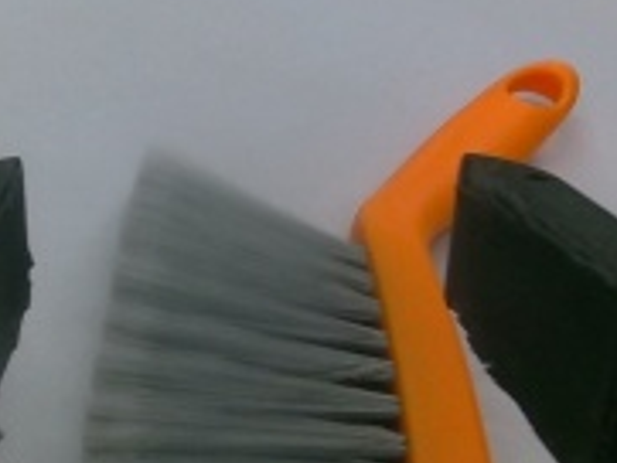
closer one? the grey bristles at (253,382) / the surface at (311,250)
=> The grey bristles at (253,382), by the look of it.
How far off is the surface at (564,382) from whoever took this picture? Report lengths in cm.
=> Looks like 8.2 cm.
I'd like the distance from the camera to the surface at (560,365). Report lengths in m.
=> Somewhere near 0.083 m.
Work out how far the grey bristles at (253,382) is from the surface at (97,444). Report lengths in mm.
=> Looks like 37 mm.
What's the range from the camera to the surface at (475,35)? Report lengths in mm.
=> It's roughly 289 mm from the lens.
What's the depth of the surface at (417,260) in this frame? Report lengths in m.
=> 0.189 m from the camera.
